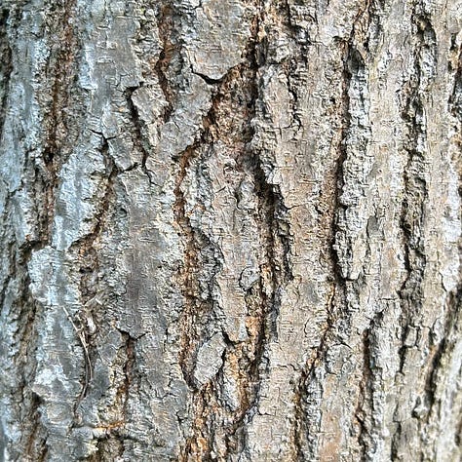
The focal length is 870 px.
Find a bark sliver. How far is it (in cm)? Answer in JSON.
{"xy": [209, 360], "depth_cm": 59.8}
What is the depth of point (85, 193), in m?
0.591
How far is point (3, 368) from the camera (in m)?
0.648
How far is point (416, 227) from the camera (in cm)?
62.2
